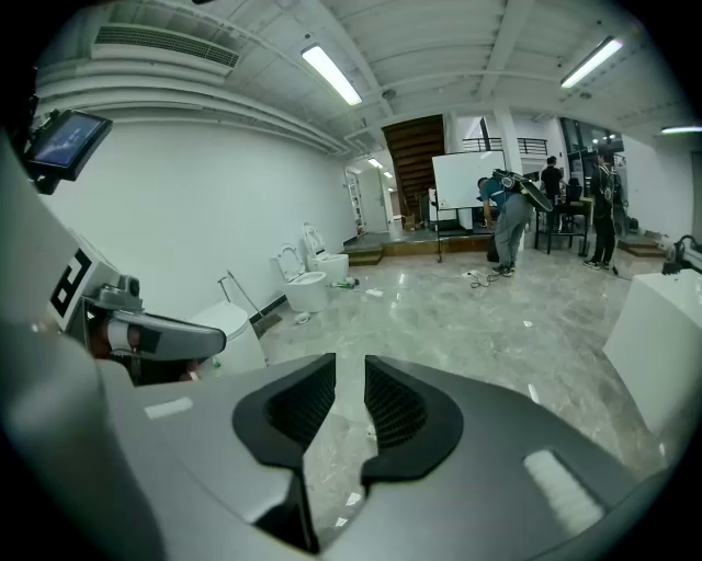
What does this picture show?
It shows a gripper's view of a bright indoor space with toilets by the left wall and people working in the background.

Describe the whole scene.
A wide, fisheye view from a gripper shows a large room with a shiny marble-look floor, white walls and pipes along the ceiling. White toilets stand along the left wall, and several people are at the back near a whiteboard and some stairs. The gripper's two dark, textured fingers fill the bottom of the view.

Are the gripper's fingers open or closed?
Open

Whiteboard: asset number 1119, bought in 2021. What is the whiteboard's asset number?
1119

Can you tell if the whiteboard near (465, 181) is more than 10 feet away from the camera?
No.

